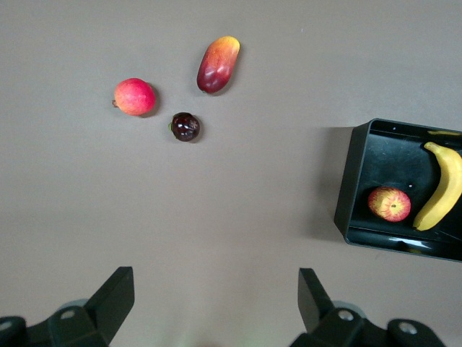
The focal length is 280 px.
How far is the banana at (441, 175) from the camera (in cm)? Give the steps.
Actual size ≈ 16.4 cm
Edges: (435, 225), (445, 147)
Size in pixels = √((445 - 435)² + (225 - 147)²) = 79 px
Distance from the camera = focal length × actual size / size in pixels = 280 × 16.4 / 79 = 58.1 cm
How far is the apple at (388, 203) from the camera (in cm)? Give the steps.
Actual size ≈ 6.4 cm
Edges: (382, 217), (396, 189)
Size in pixels = √((396 - 382)² + (217 - 189)²) = 31 px
Distance from the camera = focal length × actual size / size in pixels = 280 × 6.4 / 31 = 57.8 cm
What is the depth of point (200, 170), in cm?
63.2
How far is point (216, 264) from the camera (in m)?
0.661
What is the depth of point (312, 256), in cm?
64.7
